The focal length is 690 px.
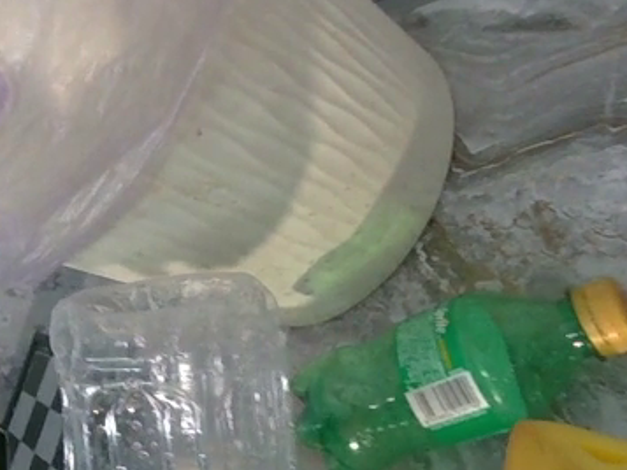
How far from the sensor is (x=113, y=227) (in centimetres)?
31.5

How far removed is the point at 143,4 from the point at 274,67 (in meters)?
0.080

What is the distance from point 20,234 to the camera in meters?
0.284

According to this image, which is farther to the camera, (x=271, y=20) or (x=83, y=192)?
(x=271, y=20)

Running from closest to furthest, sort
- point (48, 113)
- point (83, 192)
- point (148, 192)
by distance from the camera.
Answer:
point (48, 113), point (83, 192), point (148, 192)

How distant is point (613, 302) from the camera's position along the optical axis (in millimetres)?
285

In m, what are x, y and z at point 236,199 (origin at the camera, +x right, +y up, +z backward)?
(-0.038, 0.018, -0.332)

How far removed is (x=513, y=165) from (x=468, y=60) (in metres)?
0.090

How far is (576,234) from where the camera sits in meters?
0.342

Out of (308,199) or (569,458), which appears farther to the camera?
(308,199)

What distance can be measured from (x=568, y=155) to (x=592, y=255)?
57 millimetres

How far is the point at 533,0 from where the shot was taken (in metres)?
0.413

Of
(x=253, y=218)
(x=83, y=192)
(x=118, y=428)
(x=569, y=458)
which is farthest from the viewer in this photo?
(x=253, y=218)

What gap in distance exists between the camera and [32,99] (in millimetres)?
249

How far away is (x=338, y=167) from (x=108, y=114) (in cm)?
13.1

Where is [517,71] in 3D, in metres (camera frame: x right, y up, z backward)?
(0.116, 0.095, -0.404)

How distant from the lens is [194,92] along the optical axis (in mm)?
287

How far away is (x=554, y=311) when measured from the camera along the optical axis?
0.300m

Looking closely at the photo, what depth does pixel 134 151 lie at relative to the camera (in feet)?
0.921

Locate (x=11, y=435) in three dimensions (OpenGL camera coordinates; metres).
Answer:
(-0.292, -0.194, -0.643)

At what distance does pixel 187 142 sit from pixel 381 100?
12.2 cm
